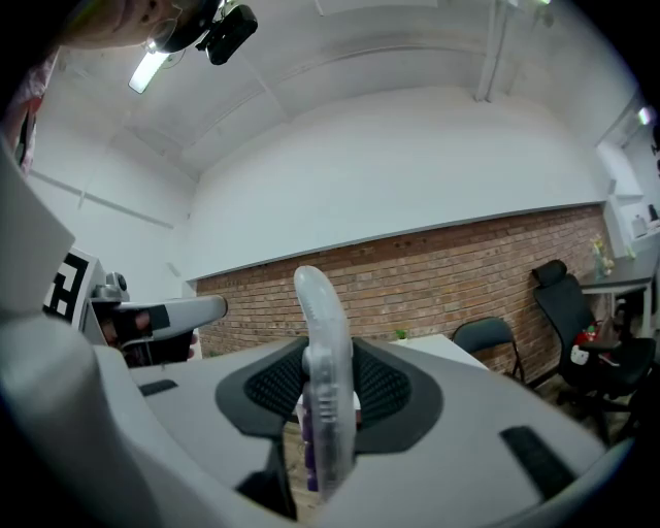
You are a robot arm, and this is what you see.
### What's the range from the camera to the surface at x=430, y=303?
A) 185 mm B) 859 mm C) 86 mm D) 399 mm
B

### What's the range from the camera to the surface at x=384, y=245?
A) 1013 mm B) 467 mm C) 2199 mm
A

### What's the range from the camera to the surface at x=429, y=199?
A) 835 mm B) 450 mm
A

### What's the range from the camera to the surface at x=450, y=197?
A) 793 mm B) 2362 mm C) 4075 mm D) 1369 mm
A

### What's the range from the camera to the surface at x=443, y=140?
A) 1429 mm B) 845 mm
B

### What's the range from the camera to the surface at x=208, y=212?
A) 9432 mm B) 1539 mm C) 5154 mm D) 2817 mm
B

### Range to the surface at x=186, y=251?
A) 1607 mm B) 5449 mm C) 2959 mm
A

